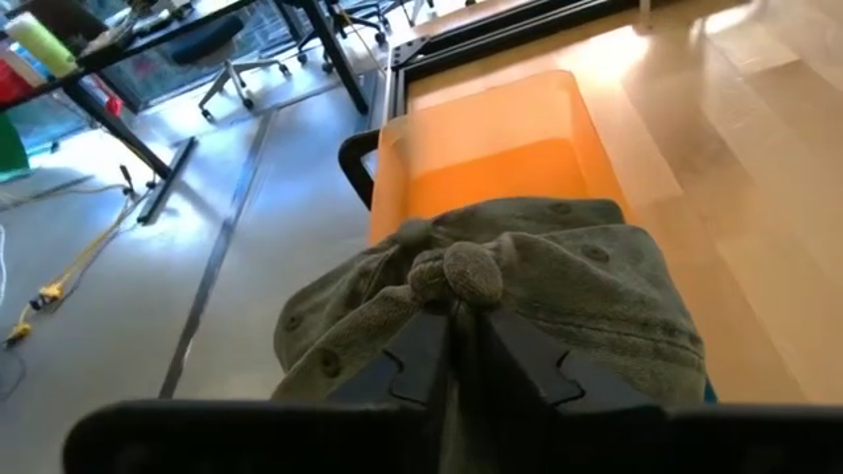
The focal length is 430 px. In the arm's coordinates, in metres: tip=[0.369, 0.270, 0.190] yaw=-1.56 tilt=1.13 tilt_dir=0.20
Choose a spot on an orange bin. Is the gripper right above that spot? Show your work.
Orange bin: at (505, 144)
Spot straight below the gripper: (464, 315)
Gap right in the picture ≈ 0.007 m
Gap up in the picture ≈ 0.305 m
Picture right, in the arm's axes = (cos(yaw), sin(yaw)) = (cos(-1.56), sin(-1.56)) = (0.011, -1.000)
Picture up, in the arm's axes = (-sin(yaw), cos(yaw)) = (1.000, 0.011)
Move = gap right * picture right + gap up * picture up = 0.007 * (0.011, -1.000) + 0.305 * (1.000, 0.011) = (0.305, -0.004) m
Target = tip + move = (0.369, 0.270) + (0.305, -0.004) = (0.674, 0.266) m
Distance to move = sqrt(0.305^2 + (-0.004)^2) = 0.305 m
Lined up (within 0.02 m)? 0.305 >= 0.02, so no
